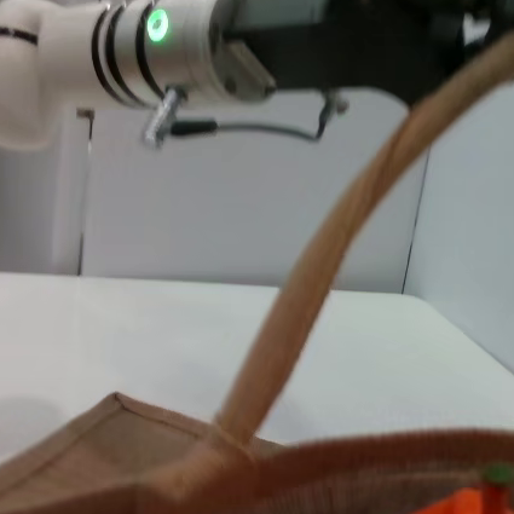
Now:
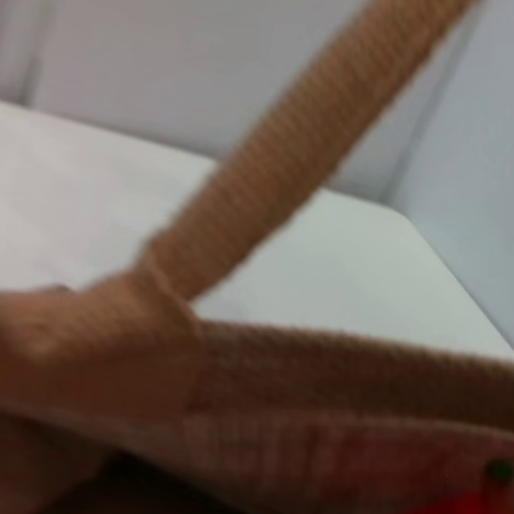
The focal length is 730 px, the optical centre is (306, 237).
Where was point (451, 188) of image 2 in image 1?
[451, 265]
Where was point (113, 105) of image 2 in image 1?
[151, 259]
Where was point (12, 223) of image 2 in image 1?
[89, 367]
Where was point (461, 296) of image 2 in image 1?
[476, 356]
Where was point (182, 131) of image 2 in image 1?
[211, 267]
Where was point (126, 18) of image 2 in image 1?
[149, 187]
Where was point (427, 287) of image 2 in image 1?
[444, 353]
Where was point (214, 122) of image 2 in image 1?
[237, 254]
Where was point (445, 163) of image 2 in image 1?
[441, 245]
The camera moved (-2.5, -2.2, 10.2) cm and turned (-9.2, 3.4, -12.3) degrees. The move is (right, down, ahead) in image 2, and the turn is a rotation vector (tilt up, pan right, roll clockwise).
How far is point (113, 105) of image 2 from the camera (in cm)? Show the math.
Same point in image 1: (151, 259)
Lens distortion: small
Corrected for the turn = (151, 259) rotated by (9.2, -3.4, 12.3) degrees = (115, 102)
Shift in y = 102 - 105 = -3 px, too small to triangulate
Estimated depth ~ 69.7 cm
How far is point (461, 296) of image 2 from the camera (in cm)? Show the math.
Same point in image 1: (476, 356)
Lens distortion: small
Corrected for the turn = (476, 356) rotated by (9.2, -3.4, 12.3) degrees = (413, 266)
Shift in x = 413 - 461 = -48 px
Pixels from centre = 413 - 306 = 107 px
Depth = (focal length * move right - pixels from centre * move ahead) / shift = (730 * (-2.5) - 107 * 10.2) / (-48) = (-1825 - 1091.4) / (-48) = -2916.4 / (-48) = 60.8 cm
